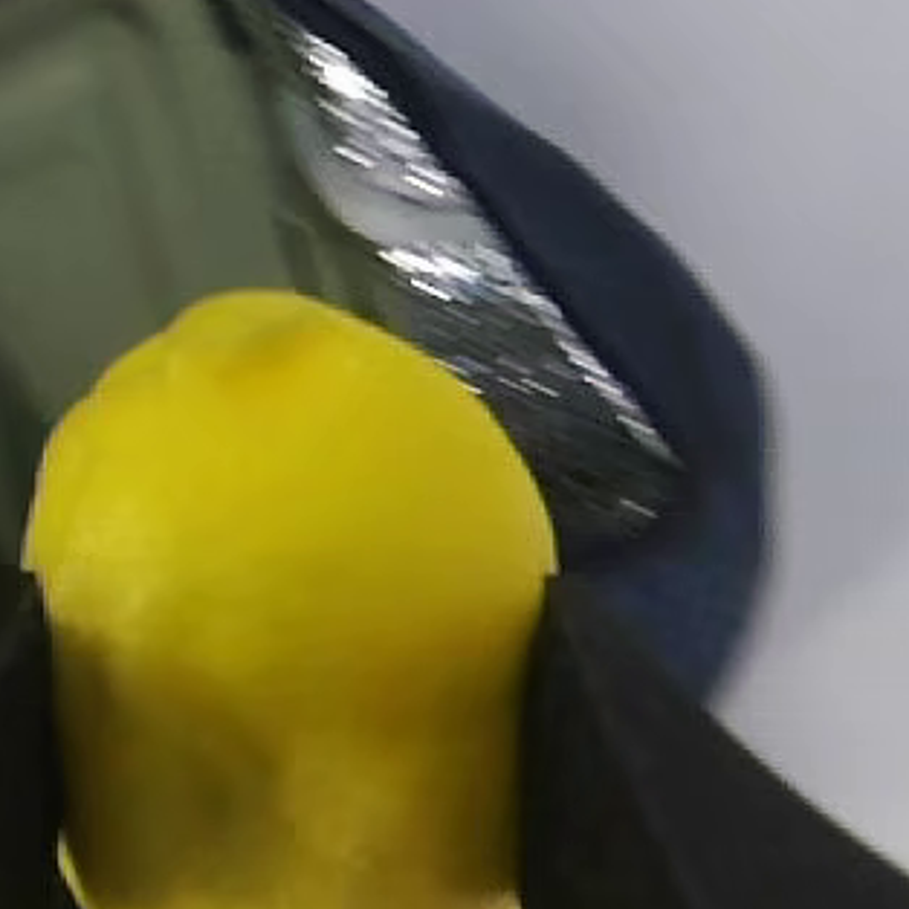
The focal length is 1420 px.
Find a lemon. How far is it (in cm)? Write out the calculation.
Location: (290, 658)
Endpoints: (57, 659), (515, 702)
Size in the image = sqrt((515 - 57)**2 + (702 - 659)**2) = 460 px
Physical size ~ 3.5 cm
Distance from the camera = focal length * physical size / size in the image = 1420 * 3.5 / 460 = 10.8 cm
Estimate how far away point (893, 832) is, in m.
0.289
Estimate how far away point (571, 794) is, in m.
0.096
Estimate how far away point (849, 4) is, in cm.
30.7
